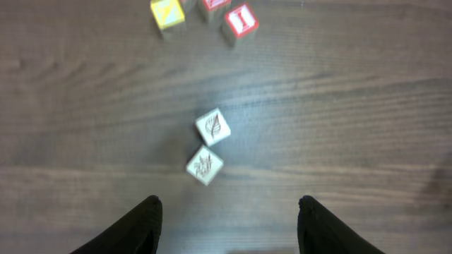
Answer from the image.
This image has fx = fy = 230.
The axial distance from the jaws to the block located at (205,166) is 13.2 centimetres.
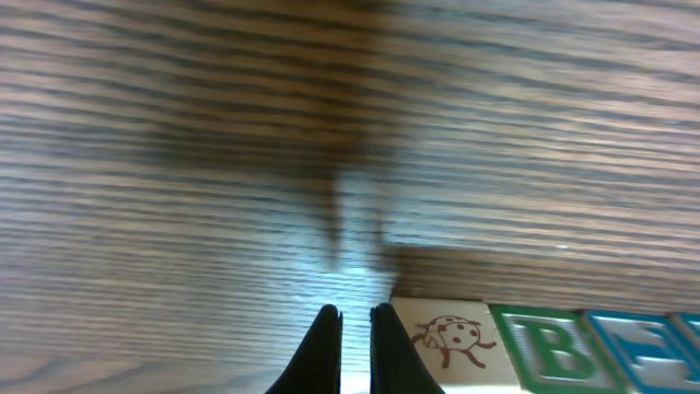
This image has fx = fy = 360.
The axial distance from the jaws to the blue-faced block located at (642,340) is 0.6 centimetres.
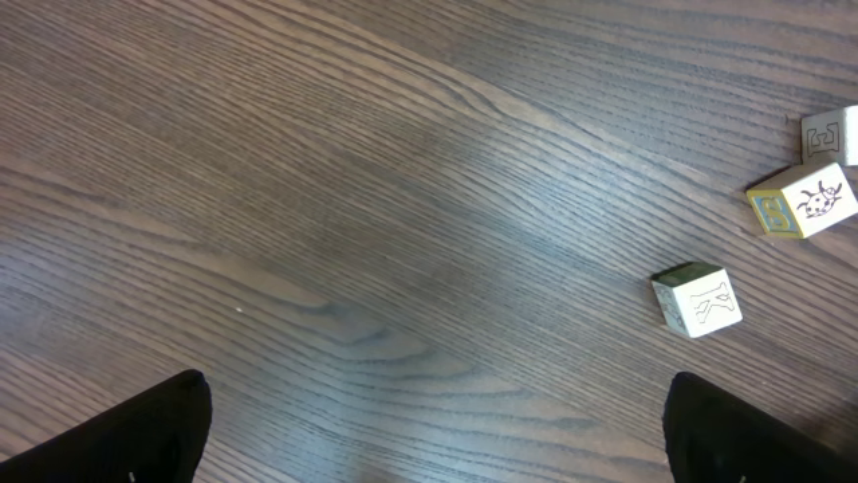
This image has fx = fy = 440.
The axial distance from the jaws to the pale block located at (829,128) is 16.5 centimetres.
